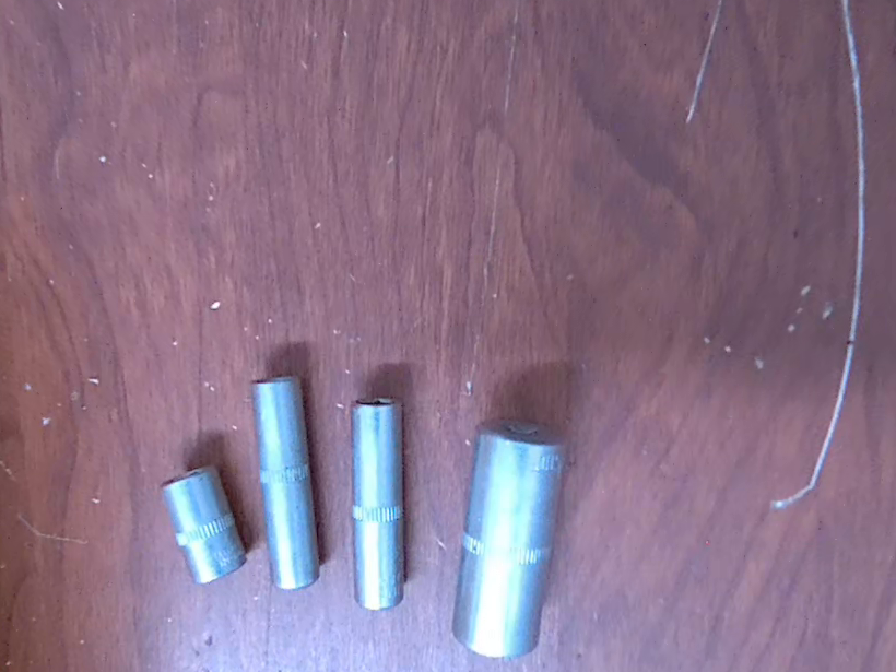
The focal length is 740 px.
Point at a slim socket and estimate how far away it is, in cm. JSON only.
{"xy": [280, 399], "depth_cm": 16.6}
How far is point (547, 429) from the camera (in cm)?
16.6
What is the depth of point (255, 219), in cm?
17.0
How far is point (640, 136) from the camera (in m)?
0.153
